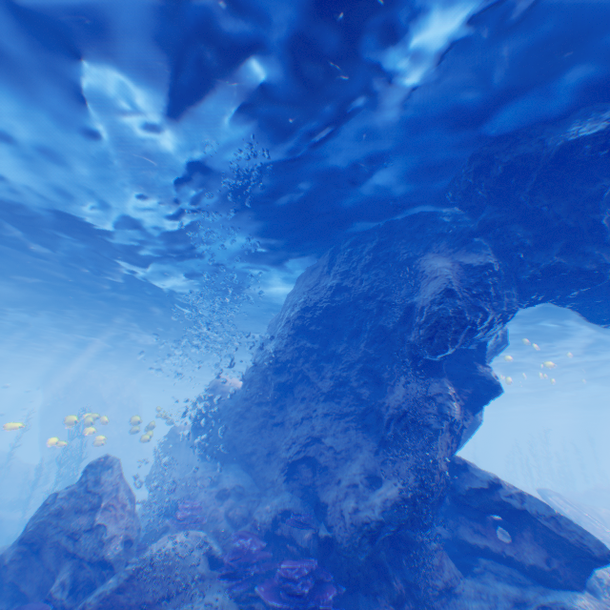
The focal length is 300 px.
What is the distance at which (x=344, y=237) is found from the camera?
37.0ft

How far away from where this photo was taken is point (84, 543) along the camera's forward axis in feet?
26.6

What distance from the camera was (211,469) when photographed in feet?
40.8

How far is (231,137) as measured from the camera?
7672 mm

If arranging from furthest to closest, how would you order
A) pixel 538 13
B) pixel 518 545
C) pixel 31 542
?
pixel 31 542 > pixel 518 545 > pixel 538 13

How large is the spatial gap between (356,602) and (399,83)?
11731mm

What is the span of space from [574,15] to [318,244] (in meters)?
8.10

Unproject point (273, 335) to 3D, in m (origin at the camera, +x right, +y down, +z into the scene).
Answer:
(-1.28, 1.24, 12.24)

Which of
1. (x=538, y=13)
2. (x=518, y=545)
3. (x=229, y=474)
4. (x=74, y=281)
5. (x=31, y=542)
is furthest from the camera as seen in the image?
(x=74, y=281)

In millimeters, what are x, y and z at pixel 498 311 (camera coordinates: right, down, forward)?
(5295, 170, 8367)

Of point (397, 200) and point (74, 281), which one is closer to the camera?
point (397, 200)

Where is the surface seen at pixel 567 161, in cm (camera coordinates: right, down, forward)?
(585, -319, 679)

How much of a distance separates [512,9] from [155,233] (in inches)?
445

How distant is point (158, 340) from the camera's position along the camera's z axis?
2459cm

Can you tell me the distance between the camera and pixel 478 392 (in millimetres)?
9484

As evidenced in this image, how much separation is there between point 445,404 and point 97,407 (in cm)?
4064

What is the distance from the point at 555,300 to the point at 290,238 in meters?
8.75

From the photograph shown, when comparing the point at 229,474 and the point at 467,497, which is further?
the point at 229,474

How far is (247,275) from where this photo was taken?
1420cm

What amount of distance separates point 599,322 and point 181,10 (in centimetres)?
1363

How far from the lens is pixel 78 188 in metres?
9.46

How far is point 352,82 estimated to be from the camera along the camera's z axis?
6.39 meters

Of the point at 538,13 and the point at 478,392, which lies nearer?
the point at 538,13
